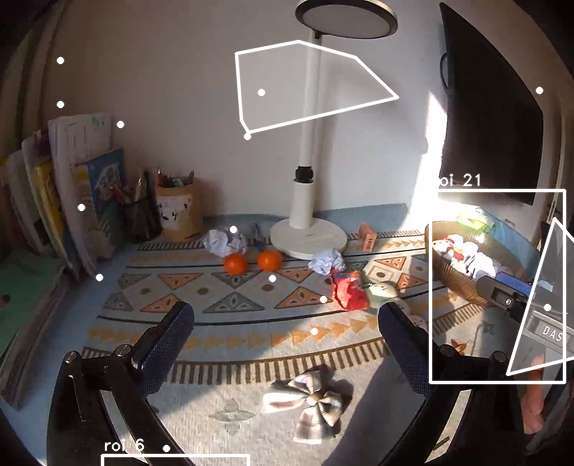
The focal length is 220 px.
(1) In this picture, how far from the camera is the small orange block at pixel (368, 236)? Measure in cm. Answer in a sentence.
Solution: In this image, the depth of the small orange block at pixel (368, 236) is roughly 41.4 cm.
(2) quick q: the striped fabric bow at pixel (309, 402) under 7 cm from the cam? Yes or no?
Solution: No
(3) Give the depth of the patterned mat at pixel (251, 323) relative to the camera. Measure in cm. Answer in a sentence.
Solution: The picture puts the patterned mat at pixel (251, 323) at a depth of 27.1 cm.
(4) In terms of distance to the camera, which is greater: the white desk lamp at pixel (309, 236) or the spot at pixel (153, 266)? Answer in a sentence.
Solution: Comparing the white desk lamp at pixel (309, 236) with the spot at pixel (153, 266), the object at greater depth is the white desk lamp at pixel (309, 236).
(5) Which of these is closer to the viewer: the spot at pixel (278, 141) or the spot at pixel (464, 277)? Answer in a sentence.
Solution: Of the spot at pixel (464, 277) and the spot at pixel (278, 141), the one nearer the lens is the spot at pixel (464, 277).
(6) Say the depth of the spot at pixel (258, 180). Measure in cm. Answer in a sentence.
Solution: The distance between the camera and the spot at pixel (258, 180) comes out to 48.7 cm.
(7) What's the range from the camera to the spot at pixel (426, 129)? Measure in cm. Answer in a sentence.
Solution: The spot at pixel (426, 129) lies at roughly 46.9 cm from the camera.
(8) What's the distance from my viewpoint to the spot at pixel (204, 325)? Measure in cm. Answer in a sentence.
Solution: The z-distance from the camera to the spot at pixel (204, 325) is 25.9 cm.
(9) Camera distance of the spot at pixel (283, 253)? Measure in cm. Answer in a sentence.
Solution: The spot at pixel (283, 253) is at a depth of 41.4 cm.
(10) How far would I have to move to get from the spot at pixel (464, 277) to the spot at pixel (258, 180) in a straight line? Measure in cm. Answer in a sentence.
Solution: The 3D distance between the spot at pixel (464, 277) and the spot at pixel (258, 180) comes to 44.8 cm.
